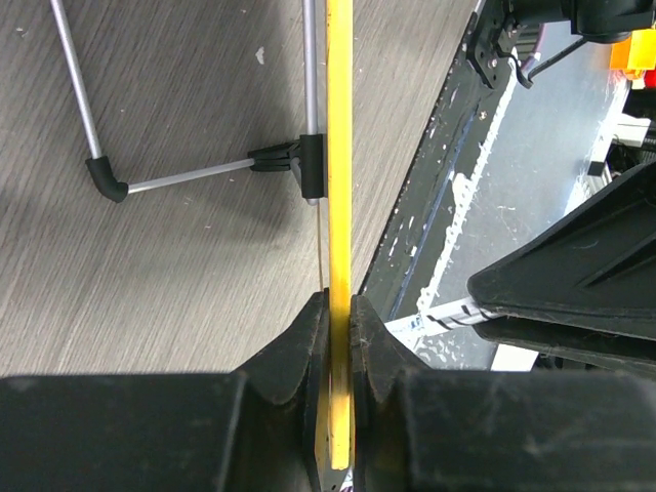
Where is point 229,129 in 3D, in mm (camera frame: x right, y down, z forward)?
(-63, -74, 286)

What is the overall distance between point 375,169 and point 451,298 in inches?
9.06

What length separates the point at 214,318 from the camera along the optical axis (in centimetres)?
31.2

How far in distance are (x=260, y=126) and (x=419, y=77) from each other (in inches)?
7.31

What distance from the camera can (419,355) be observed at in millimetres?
521

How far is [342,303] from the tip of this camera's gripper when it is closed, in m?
0.029

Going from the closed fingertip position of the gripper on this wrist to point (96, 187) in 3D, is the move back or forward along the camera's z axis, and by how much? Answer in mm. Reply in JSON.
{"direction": "forward", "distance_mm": 90}

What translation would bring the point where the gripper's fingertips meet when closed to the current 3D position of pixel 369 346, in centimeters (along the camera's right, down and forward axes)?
(0.6, 0.3, -5.5)

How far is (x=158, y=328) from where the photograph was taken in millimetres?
284

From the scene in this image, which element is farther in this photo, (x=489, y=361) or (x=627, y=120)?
(x=627, y=120)

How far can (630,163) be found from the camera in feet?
10.968

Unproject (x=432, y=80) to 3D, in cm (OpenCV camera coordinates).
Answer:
(10.1, -16.0, 42.4)

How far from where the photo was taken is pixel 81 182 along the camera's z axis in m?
0.234

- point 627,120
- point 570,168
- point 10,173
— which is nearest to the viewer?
point 10,173

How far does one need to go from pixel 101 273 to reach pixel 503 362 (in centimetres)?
64.5

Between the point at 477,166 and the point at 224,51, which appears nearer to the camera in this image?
the point at 224,51

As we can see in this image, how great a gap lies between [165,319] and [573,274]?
0.774 feet

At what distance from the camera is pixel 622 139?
3.169 meters

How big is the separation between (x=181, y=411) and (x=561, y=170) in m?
0.807

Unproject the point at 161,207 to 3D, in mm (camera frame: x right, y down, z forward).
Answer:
(-99, -23, 267)

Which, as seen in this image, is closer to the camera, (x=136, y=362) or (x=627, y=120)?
(x=136, y=362)

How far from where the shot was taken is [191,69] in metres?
0.261

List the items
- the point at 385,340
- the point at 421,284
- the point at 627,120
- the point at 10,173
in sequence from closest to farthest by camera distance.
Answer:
1. the point at 385,340
2. the point at 10,173
3. the point at 421,284
4. the point at 627,120

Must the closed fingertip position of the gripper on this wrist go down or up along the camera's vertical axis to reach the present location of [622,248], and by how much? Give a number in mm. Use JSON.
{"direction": "up", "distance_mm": 18}

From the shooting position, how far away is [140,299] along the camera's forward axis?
27.2cm

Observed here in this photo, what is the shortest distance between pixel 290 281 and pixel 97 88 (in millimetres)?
188

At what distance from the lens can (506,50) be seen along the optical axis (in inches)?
18.84
